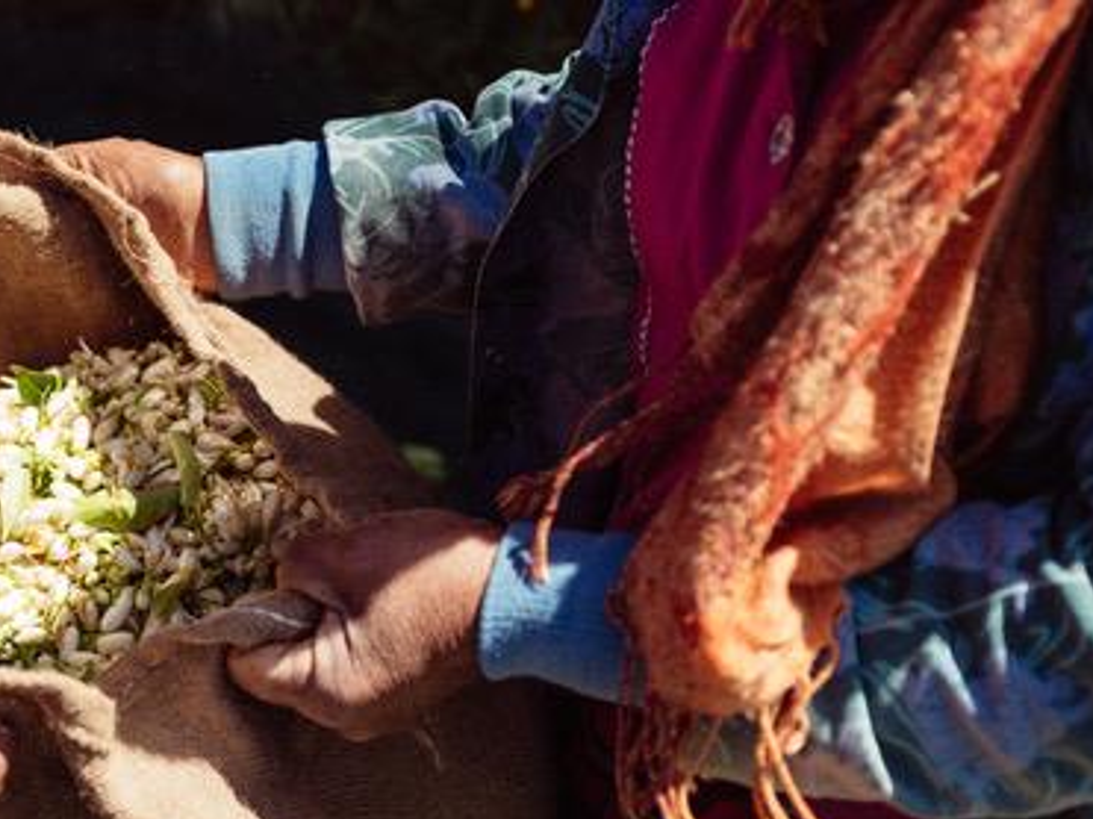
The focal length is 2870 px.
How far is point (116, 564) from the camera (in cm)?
185.2
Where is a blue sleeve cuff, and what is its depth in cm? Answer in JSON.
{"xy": [555, 614], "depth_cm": 155.9}
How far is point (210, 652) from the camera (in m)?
1.668
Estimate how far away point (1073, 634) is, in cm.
142.7
